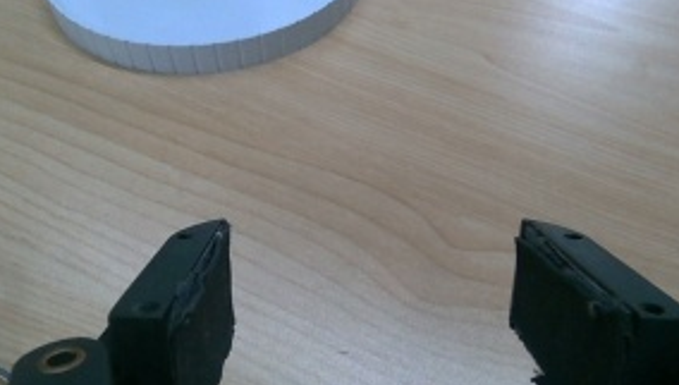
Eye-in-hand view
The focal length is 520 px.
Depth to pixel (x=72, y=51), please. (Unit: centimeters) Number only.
24.9
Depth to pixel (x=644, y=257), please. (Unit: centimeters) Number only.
18.9
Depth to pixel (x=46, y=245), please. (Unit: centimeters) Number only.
18.3
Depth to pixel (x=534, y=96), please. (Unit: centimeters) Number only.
23.8
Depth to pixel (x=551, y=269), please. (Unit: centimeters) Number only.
8.7
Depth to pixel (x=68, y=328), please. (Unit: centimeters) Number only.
16.4
